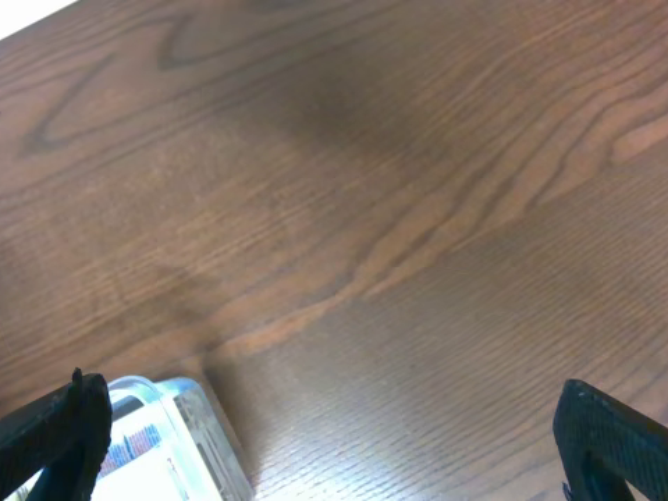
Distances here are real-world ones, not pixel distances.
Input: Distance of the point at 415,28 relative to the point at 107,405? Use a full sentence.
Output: The straight-line distance between the point at 107,405 and the point at 415,28 is 37.2 centimeters.
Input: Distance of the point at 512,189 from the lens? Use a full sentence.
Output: In camera coordinates, the point at 512,189 has a depth of 35.1 centimeters.
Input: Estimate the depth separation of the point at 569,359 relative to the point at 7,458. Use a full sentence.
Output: The additional distance from the camera to the point at 569,359, beyond the point at 7,458, is 26.4 centimeters.
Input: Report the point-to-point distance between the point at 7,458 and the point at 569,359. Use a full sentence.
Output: The distance from the point at 7,458 to the point at 569,359 is 34.9 centimeters.
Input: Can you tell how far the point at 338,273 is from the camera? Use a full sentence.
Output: Measured from the camera, the point at 338,273 is 34.9 centimeters away.
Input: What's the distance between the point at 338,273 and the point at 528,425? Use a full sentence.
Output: The segment joining the point at 338,273 and the point at 528,425 has a length of 17.7 centimeters.
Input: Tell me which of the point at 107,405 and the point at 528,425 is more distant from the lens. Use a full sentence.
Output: Comparing the point at 528,425 and the point at 107,405, the more distant object is the point at 528,425.
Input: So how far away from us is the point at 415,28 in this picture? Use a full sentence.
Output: Along the camera's viewing axis, the point at 415,28 is 37.4 centimeters out.
